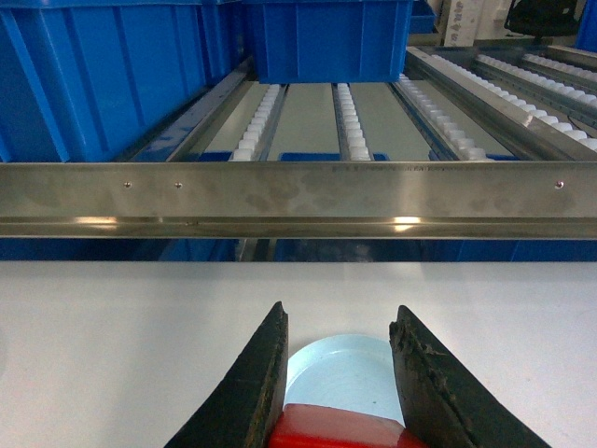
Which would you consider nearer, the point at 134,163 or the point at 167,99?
the point at 134,163

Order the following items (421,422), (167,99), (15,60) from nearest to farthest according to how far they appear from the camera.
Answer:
(421,422), (15,60), (167,99)

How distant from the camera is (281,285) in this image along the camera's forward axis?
0.492 m

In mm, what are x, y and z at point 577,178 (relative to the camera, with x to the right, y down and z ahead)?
(288, -56, 392)

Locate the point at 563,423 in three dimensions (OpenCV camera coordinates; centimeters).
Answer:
(24.8, 18.5, 35.6)

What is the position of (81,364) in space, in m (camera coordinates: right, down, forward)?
(-0.248, 0.148, 0.410)

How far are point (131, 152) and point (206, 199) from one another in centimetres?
15.1

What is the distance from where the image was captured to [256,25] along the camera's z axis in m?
0.752

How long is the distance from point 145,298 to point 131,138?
0.687 feet

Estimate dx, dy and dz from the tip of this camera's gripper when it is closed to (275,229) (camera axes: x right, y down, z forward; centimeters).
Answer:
(-4.3, -2.5, 32.9)

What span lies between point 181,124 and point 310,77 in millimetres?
392

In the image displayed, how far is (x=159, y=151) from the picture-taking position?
42.7 cm

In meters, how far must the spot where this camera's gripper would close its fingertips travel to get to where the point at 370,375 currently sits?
0.324

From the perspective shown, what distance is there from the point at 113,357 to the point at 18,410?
93 millimetres

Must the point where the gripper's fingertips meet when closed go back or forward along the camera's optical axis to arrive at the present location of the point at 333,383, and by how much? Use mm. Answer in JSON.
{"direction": "forward", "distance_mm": 284}

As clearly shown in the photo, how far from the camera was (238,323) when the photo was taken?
1.468ft

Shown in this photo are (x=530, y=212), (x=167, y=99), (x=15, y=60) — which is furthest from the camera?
(x=167, y=99)

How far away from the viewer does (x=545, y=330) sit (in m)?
0.436

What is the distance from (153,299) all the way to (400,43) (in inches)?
26.92

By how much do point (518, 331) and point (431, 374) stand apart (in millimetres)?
436

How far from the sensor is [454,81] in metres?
0.737

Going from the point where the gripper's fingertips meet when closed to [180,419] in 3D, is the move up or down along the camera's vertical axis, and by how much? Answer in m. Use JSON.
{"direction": "down", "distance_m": 0.163}

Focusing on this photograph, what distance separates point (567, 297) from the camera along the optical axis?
47.4cm

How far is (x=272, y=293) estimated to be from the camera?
482 millimetres

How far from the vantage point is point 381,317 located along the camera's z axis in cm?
45.0

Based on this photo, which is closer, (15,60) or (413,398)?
(413,398)
